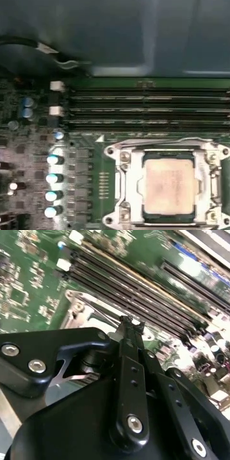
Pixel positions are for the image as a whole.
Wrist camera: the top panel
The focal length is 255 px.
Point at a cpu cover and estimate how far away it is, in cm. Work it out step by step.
Position in the image: (125, 187)
Opposite edges: (115, 187), (220, 185)
Apparent span = sqrt((220 - 115)**2 + (187 - 185)**2) = 105 px
Physical span ~ 8.3 cm
Distance from the camera = focal length * physical span / apparent span = 255 * 8.3 / 105 = 20.2 cm
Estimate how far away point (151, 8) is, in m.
0.131
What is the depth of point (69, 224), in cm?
20.3
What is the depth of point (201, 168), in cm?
20.1
